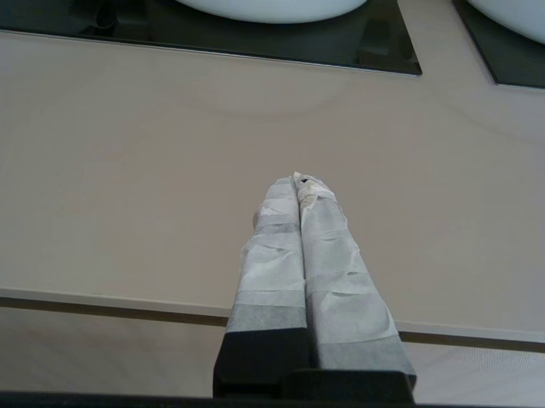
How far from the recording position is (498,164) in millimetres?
300

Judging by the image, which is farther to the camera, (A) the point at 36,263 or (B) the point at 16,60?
(B) the point at 16,60

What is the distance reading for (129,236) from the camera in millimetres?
231

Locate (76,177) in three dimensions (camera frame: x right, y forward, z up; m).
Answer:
(-0.138, 0.255, 0.019)

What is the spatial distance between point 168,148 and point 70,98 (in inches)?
4.10

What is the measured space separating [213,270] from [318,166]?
11.5 centimetres

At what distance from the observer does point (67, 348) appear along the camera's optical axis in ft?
0.679

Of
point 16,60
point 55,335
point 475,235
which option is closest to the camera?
point 55,335

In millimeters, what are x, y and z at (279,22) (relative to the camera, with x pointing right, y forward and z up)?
(7, 388, 194)

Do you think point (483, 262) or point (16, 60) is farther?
point (16, 60)

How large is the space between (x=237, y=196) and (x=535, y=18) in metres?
0.391

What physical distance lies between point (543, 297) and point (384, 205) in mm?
114

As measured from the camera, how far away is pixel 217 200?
0.253 meters

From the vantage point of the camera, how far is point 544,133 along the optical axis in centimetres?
32.9

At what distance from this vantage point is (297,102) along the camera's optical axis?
0.324 m

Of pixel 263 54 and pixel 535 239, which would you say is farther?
pixel 263 54

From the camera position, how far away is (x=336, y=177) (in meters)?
0.276

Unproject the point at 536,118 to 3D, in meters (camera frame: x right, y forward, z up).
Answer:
(0.247, 0.341, 0.080)

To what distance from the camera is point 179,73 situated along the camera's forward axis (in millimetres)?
334

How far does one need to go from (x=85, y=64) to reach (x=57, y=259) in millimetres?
203

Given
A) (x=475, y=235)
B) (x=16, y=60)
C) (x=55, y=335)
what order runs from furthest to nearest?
(x=16, y=60), (x=475, y=235), (x=55, y=335)

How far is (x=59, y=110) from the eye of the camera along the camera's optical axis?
294 millimetres

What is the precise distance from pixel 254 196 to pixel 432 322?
0.138 m
